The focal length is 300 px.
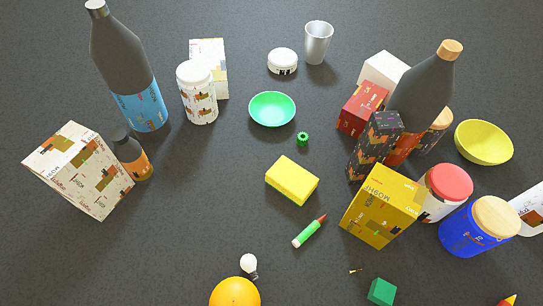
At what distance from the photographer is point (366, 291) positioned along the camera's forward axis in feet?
1.76

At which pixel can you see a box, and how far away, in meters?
(373, 144), 0.526 meters

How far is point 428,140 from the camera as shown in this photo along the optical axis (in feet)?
2.12

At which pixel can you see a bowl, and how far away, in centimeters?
(483,142), 72.7 centimeters

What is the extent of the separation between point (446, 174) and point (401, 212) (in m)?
0.16

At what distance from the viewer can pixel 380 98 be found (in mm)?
707

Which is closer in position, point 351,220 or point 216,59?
point 351,220

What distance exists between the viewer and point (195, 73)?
2.056 feet

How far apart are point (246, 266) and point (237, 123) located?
0.35 m

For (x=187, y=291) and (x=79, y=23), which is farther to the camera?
(x=79, y=23)

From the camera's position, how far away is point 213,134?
2.354ft

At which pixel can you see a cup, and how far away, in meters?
(315, 43), 0.802 meters

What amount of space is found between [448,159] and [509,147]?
5.22 inches

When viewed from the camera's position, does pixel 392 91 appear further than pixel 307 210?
Yes

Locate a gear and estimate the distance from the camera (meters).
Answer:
(302, 139), 0.692 meters

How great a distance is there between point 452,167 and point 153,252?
22.94 inches

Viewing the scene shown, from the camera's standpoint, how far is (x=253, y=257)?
536mm

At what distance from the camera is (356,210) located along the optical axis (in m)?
0.52

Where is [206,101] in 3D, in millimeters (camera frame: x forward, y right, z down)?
(667, -147, -117)

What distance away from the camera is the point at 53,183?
454 millimetres

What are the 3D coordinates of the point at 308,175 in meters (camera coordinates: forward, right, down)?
(0.622, 0.078, 0.046)
